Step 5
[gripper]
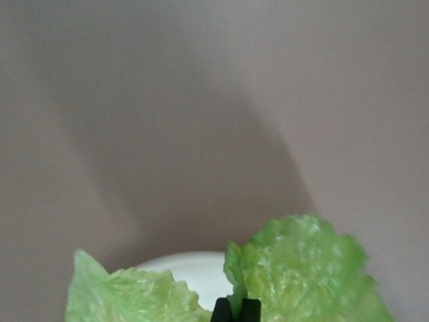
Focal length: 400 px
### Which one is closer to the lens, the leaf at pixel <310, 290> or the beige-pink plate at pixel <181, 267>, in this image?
The leaf.

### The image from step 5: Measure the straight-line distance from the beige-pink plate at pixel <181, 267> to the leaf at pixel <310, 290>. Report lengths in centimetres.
13.2 centimetres.

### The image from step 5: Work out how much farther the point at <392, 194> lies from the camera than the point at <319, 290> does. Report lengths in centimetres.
11.4 centimetres.

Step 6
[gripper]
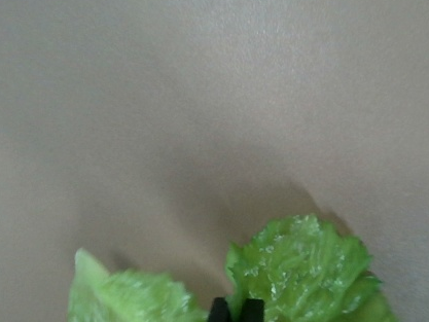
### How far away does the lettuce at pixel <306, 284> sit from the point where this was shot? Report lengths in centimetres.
15.6 centimetres.

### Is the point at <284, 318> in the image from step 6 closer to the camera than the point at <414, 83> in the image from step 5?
Yes.

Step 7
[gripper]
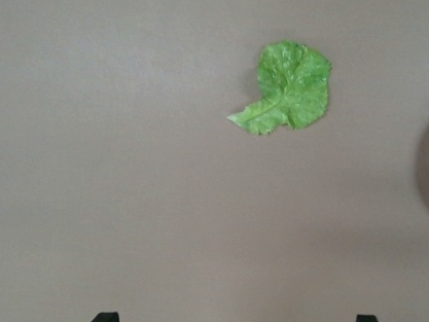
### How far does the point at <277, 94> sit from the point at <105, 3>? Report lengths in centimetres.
29.2 centimetres.

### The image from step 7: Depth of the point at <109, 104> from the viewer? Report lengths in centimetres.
65.4 centimetres.

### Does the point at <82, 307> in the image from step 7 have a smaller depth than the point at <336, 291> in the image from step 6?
No.

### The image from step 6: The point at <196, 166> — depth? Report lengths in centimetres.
19.5 centimetres.

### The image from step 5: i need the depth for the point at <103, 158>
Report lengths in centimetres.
30.5 centimetres.

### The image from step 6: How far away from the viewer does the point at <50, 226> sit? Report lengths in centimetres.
21.4 centimetres.

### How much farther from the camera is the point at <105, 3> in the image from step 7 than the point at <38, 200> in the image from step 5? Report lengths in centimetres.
32.2 centimetres.

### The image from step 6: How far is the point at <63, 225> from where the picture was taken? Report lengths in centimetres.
21.3 centimetres.

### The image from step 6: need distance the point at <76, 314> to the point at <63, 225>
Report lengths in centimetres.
4.8 centimetres.

